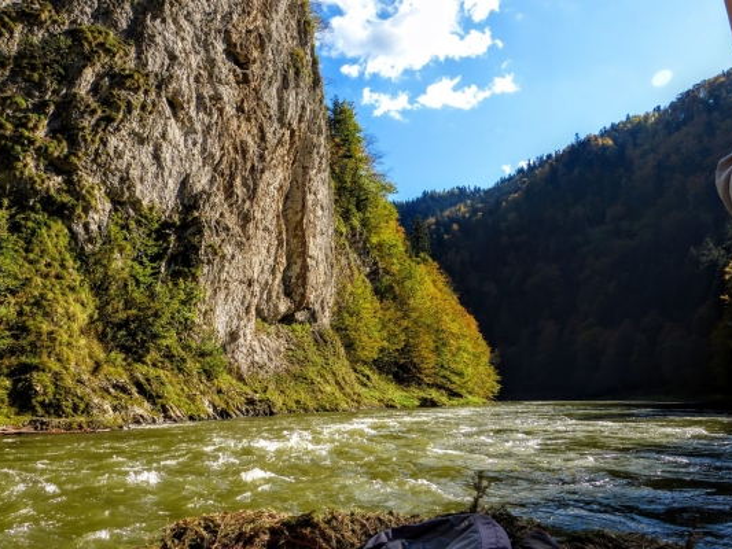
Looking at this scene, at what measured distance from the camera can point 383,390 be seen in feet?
107

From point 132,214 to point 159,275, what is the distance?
7.13ft

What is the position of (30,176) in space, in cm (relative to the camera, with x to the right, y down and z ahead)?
(-928, -272, 1515)

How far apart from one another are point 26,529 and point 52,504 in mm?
847

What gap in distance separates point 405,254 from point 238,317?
93.1 ft

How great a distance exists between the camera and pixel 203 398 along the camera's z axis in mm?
17319

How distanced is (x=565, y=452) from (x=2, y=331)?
12.4 meters

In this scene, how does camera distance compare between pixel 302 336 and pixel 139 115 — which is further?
pixel 302 336

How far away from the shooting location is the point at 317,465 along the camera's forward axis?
805 cm

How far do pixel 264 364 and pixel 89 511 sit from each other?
18.6 metres

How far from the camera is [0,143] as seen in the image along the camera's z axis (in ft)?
48.6

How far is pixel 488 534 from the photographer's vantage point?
8.23ft

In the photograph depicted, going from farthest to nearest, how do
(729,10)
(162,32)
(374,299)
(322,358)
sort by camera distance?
(374,299), (322,358), (162,32), (729,10)

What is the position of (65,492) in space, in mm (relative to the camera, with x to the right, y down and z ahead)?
(-3182, 2303, 5799)

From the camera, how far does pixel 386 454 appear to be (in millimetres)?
9476

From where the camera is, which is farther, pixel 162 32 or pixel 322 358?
pixel 322 358

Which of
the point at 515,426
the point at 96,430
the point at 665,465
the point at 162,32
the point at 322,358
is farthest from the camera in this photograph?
the point at 322,358

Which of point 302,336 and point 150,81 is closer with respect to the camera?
point 150,81

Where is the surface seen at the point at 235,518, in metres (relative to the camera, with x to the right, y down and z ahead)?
(-0.88, 1.64, 3.73)

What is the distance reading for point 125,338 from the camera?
16.2 metres

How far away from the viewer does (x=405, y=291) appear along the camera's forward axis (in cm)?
4277

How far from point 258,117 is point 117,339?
512 inches

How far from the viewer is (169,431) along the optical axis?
479 inches
